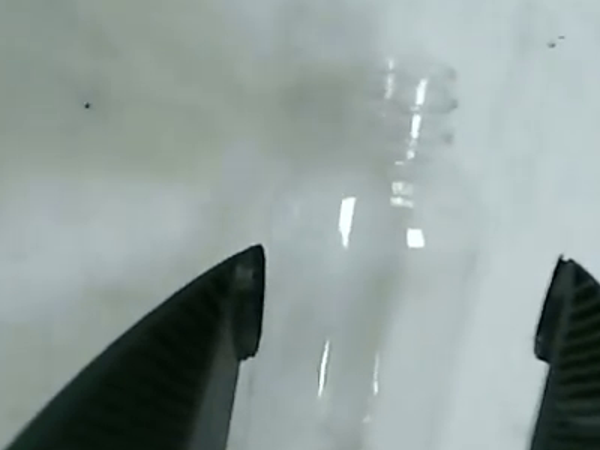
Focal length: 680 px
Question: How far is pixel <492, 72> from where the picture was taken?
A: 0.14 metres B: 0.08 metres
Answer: A

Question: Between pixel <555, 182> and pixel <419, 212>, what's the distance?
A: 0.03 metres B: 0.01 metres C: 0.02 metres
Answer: A

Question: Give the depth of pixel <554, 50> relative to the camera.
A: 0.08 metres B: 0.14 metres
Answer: B

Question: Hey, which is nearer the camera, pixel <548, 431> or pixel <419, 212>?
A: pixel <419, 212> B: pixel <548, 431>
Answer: B

